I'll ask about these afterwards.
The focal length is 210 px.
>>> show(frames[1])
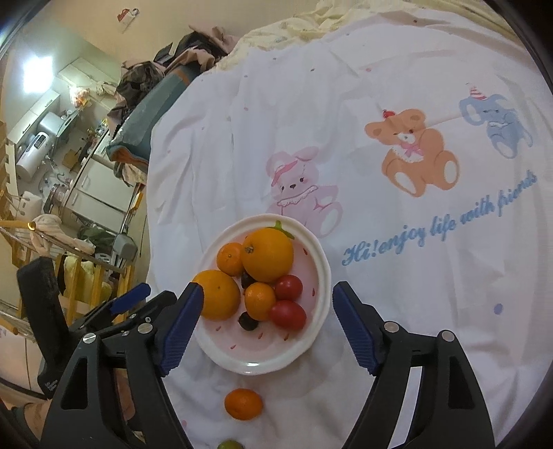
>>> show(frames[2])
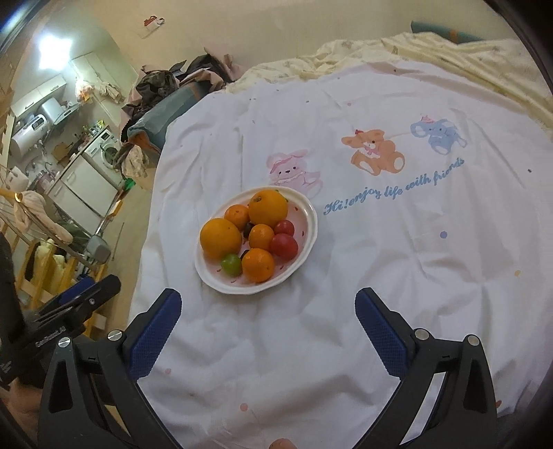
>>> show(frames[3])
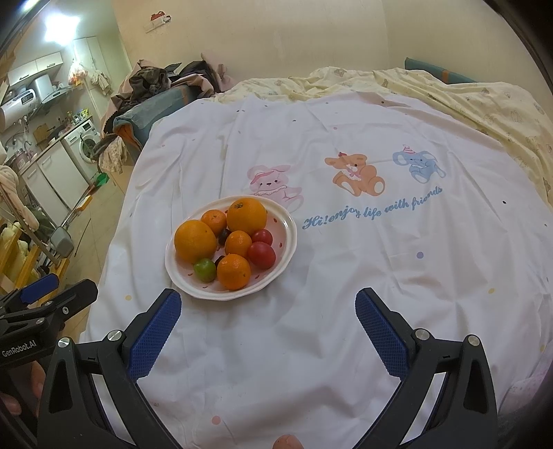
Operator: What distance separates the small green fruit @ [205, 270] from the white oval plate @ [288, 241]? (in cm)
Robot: Somewhere around 11.8 centimetres.
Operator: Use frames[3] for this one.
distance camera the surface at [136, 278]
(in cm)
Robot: 27.7 centimetres, roughly.
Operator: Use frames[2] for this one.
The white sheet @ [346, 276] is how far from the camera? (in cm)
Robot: The depth is 23.1 centimetres.
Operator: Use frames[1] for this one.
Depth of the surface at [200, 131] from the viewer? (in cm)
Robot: I'd say 49.4 centimetres.
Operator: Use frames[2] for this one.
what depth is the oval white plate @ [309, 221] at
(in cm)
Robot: Around 29.6 centimetres.
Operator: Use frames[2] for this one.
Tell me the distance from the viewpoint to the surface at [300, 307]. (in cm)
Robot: 24.1 centimetres or so.
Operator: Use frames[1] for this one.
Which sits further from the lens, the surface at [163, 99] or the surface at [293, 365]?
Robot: The surface at [163, 99] lies farther out.
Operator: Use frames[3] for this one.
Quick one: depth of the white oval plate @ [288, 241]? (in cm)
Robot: Close to 28.8 centimetres.
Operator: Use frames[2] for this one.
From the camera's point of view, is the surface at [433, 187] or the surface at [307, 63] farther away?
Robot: My answer is the surface at [307, 63].
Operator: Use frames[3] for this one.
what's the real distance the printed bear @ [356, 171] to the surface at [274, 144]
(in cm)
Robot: roughly 22.1 centimetres
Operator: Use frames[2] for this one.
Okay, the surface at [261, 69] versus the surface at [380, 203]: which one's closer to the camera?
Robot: The closer one is the surface at [380, 203].
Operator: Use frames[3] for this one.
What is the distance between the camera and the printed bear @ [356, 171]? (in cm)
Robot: The camera is 37.3 centimetres from the printed bear @ [356, 171].
